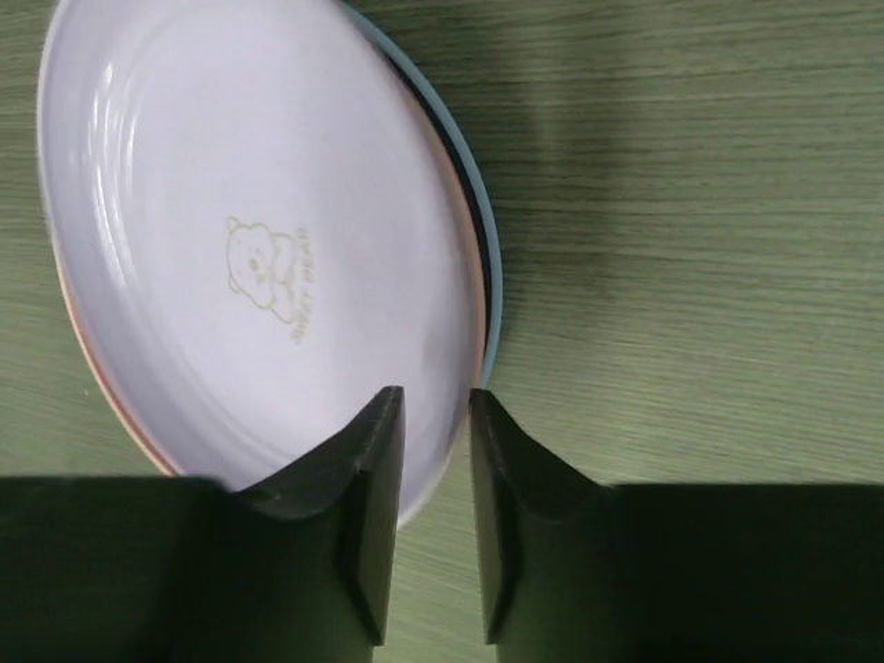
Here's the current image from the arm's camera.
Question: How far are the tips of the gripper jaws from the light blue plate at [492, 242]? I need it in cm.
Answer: 4.6 cm

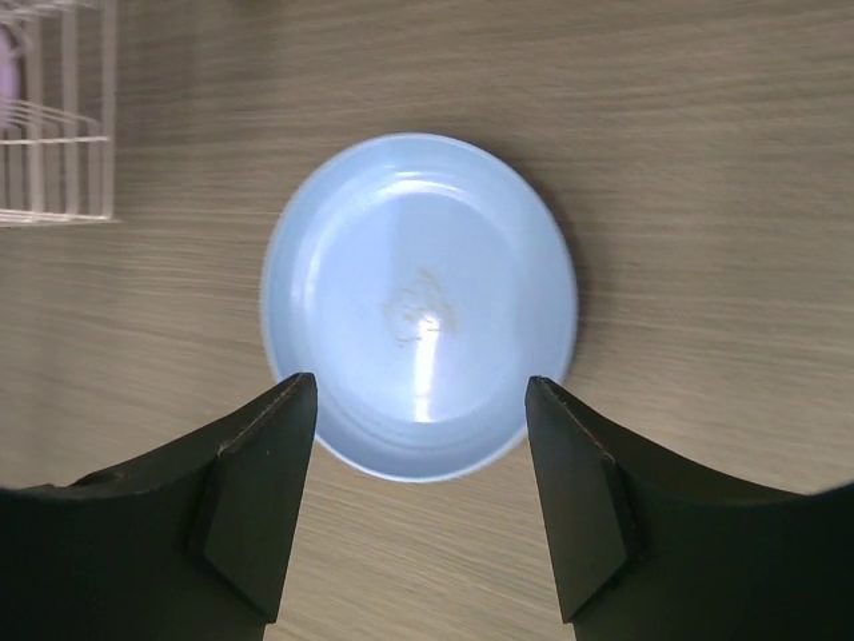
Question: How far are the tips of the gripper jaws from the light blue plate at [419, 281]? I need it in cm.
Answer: 16.9 cm

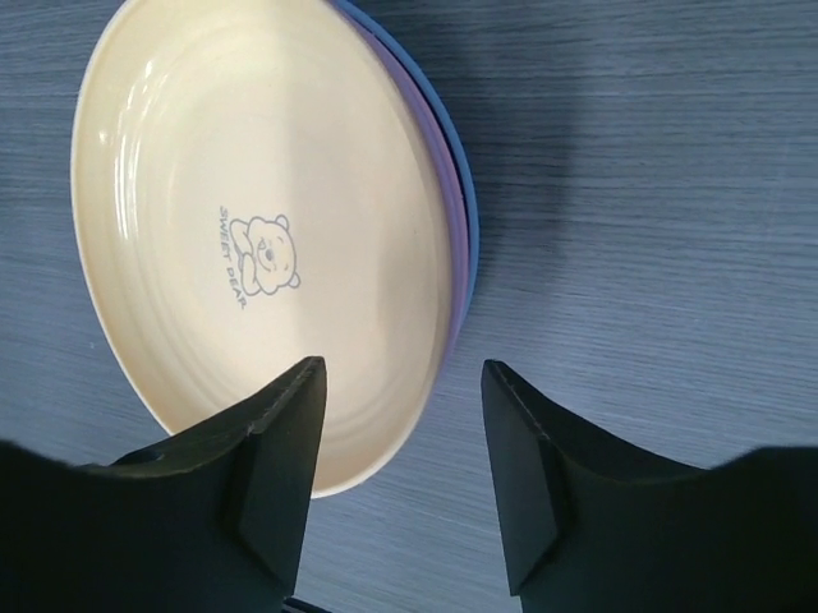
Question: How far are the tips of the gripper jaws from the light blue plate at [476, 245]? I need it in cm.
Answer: 5.6 cm

